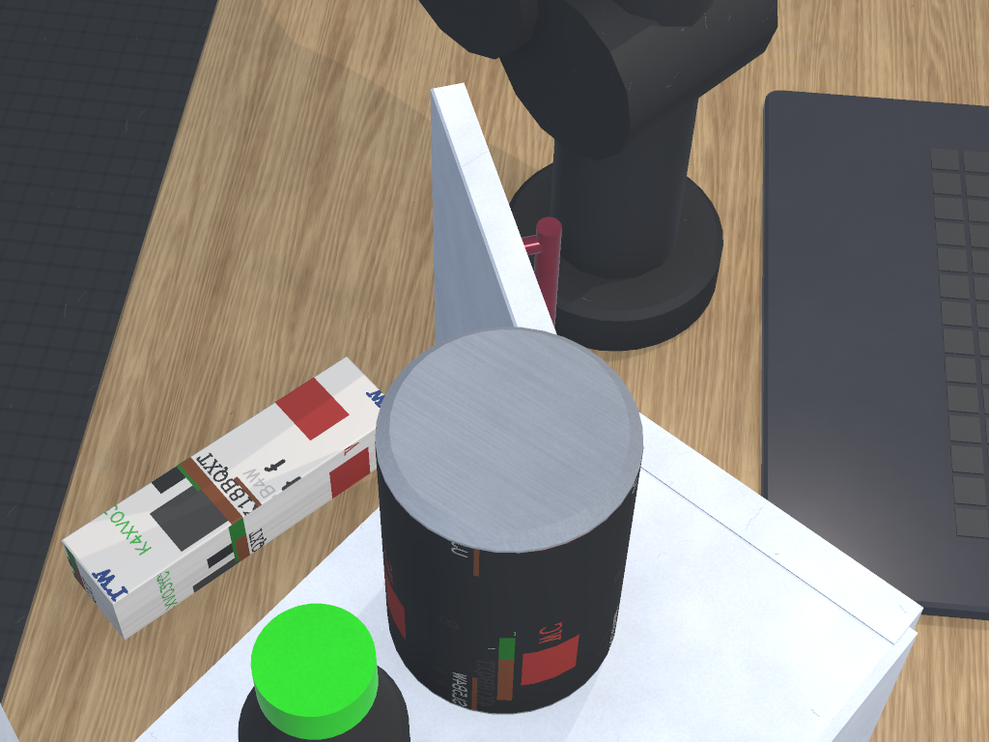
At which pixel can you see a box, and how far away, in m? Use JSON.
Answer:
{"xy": [228, 499], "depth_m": 0.868}

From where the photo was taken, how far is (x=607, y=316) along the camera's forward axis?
37.15 inches

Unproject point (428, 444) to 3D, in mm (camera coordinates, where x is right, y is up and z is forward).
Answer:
(-18, -20, 483)

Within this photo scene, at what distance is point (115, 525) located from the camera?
85.9cm

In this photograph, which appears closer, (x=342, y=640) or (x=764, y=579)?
(x=342, y=640)

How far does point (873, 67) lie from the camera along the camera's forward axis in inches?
43.32

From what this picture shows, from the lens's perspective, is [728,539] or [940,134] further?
[940,134]

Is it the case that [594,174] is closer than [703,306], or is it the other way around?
[594,174]

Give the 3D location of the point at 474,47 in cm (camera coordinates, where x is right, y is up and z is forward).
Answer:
(-1.0, 15.6, 85.8)

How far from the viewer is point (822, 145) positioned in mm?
1045

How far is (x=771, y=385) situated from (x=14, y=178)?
1.19 meters

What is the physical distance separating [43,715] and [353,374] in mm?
225

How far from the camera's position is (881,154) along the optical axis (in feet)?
3.42

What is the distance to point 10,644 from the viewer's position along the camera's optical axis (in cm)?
158.6

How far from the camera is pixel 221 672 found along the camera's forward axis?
56.3cm

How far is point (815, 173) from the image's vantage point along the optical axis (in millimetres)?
1033

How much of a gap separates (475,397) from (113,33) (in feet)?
5.41

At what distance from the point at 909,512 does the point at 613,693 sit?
1.252 ft
